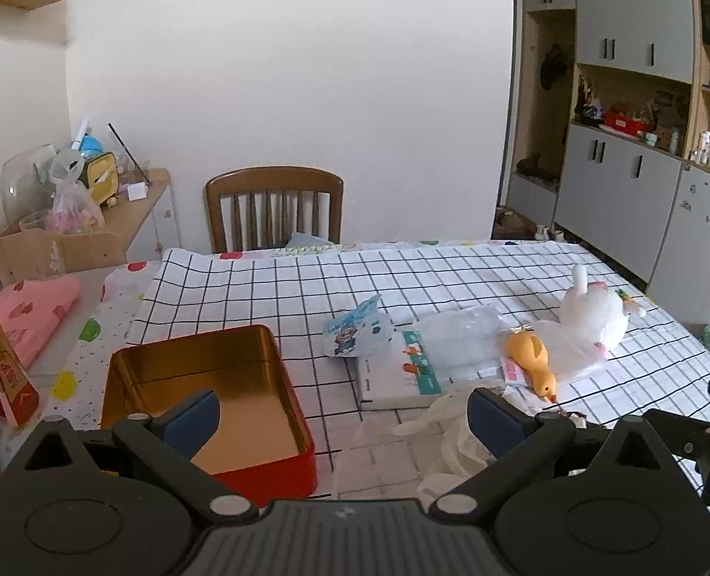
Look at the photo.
How far away does point 603,26 sit from the point where this was shot?
(A) 66 inches
(B) 116 inches
(A)
How far away does the folded pink cloth at 34,312 sit from the point where this was shot?
(A) 37 inches
(B) 18 inches
(B)
How far away does point 251,405 sit from the point where this was shot?
(A) 28 inches
(B) 53 inches
(C) 101 inches
(D) 15 inches
(D)
